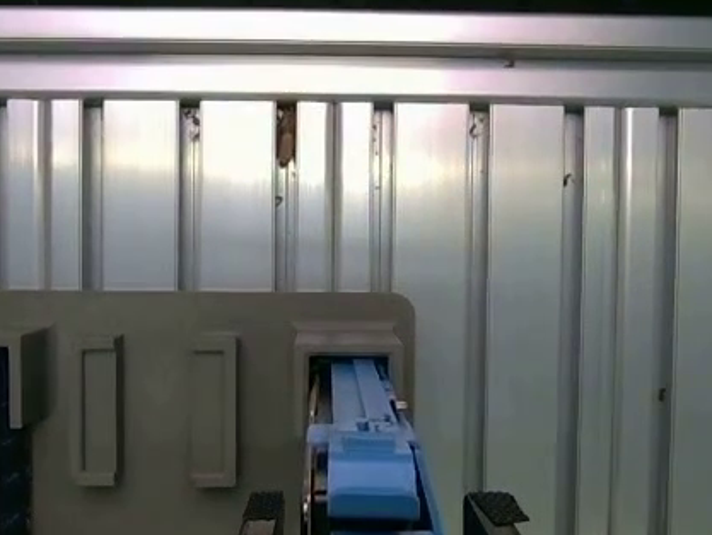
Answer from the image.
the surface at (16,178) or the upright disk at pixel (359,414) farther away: surface at (16,178)
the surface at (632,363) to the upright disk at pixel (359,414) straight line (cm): 16.6
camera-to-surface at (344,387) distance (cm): 20.3
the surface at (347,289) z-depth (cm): 28.3
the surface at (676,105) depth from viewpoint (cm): 28.6
